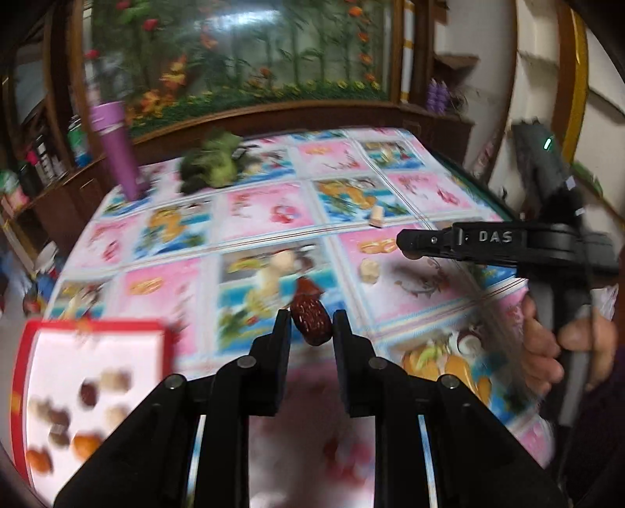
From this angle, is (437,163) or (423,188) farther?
(437,163)

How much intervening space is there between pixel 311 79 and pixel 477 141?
114.8cm

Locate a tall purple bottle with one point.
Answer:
(115,149)

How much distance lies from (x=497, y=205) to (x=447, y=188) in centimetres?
11.4

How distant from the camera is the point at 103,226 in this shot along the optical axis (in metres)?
0.326

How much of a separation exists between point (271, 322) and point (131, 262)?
224 mm

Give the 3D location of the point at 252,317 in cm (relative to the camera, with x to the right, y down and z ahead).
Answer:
(-5.3, 5.6, 21.4)

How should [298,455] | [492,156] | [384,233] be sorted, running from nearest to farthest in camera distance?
1. [298,455]
2. [384,233]
3. [492,156]

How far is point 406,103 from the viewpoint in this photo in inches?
47.81

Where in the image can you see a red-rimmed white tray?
(27, 344)

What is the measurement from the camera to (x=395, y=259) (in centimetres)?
26.3

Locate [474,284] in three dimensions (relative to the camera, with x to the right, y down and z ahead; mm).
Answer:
(193, 31, 233)

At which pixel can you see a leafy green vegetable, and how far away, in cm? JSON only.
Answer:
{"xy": [213, 164], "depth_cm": 34.7}

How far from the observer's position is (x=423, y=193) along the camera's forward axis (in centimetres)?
37.1

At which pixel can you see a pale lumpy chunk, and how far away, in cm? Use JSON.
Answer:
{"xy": [370, 270], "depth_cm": 23.8}

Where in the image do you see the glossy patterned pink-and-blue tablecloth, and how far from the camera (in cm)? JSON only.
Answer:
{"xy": [274, 219], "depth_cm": 31.6}

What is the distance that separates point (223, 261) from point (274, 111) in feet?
3.483

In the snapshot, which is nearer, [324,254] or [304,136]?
[324,254]

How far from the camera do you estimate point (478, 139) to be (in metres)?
1.169

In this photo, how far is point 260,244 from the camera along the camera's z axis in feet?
0.923

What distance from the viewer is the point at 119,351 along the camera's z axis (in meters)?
0.171

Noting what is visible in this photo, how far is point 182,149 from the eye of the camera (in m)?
1.013
